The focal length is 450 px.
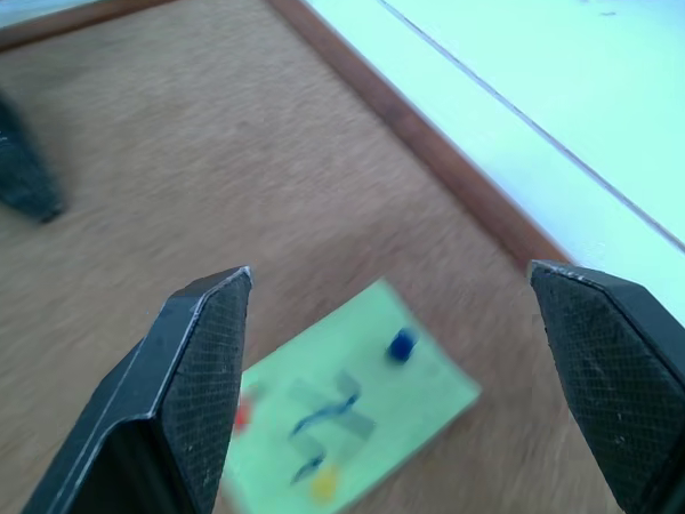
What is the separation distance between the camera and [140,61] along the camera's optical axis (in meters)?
0.235

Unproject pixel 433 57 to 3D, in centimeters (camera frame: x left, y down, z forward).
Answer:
(-5.1, -11.2, 25.3)

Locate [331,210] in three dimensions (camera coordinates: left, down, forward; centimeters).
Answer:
(0.4, -1.9, 18.5)

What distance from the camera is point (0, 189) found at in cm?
17.0

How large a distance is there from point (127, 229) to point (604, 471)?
6.80 inches

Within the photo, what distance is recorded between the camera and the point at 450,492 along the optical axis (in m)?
0.131

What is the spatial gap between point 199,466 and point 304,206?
0.426 ft

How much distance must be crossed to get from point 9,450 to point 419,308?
138 mm

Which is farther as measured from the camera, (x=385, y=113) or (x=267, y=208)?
(x=385, y=113)

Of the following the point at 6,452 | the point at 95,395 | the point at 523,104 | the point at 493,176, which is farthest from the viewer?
the point at 523,104

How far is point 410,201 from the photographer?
0.619 ft

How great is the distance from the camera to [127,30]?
249 mm

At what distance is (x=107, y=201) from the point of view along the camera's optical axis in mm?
186

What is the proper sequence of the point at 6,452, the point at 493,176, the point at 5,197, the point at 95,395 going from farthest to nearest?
the point at 493,176
the point at 5,197
the point at 6,452
the point at 95,395

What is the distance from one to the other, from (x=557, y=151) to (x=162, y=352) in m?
0.208

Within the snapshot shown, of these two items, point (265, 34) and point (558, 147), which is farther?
point (265, 34)

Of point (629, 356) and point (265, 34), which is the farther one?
point (265, 34)

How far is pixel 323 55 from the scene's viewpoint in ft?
0.787

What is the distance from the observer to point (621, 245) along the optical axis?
0.187m

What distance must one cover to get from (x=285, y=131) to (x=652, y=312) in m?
0.171

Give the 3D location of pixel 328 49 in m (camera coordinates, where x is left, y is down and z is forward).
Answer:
(0.008, -0.112, 0.242)

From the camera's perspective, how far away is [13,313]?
15.9 centimetres

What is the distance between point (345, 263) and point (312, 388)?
0.162 ft
